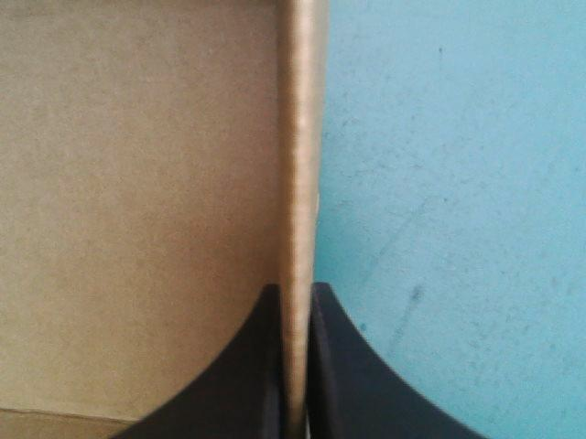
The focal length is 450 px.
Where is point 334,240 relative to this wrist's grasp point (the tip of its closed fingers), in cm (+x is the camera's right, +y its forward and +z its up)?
(2.4, 15.1, 0.7)

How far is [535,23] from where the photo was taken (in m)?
0.266

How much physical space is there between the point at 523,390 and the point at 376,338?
9.3cm

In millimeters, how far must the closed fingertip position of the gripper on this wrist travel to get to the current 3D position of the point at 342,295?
157

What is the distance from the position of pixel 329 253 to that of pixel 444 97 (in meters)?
0.116

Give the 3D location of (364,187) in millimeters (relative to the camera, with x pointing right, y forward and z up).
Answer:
(44, 272, 7)

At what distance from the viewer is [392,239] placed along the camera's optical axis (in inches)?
10.74

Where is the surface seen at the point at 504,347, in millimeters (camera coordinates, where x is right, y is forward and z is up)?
(128, 274, -90)

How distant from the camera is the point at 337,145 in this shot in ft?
0.890

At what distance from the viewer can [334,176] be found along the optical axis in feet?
0.892

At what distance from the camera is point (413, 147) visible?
271 mm

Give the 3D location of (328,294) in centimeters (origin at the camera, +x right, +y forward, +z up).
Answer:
(0.9, 11.5, -2.5)

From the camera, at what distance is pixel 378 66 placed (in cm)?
26.9

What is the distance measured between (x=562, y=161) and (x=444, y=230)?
80 millimetres

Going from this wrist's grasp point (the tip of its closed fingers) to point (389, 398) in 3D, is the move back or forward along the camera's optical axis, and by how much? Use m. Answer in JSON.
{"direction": "back", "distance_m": 0.052}

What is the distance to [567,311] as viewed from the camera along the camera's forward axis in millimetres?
273

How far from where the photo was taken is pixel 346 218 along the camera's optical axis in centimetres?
27.3

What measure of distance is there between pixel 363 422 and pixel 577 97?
10.81 inches

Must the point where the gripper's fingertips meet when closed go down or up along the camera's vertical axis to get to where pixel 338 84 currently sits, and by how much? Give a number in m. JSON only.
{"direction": "up", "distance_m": 0.100}

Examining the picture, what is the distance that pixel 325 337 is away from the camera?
9.0 centimetres

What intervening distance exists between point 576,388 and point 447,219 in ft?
0.420

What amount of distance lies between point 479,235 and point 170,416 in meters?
0.245
